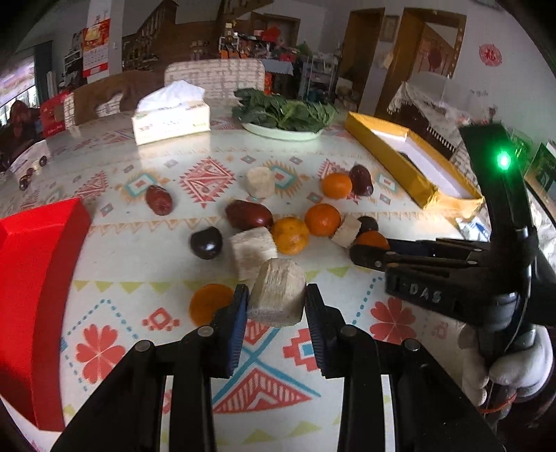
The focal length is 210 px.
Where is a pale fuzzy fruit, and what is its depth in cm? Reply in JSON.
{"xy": [277, 300], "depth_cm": 10.6}
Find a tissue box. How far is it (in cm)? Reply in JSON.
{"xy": [188, 118], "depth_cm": 30.9}
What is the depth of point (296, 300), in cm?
11.0
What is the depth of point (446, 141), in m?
0.990
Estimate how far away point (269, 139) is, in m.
0.355
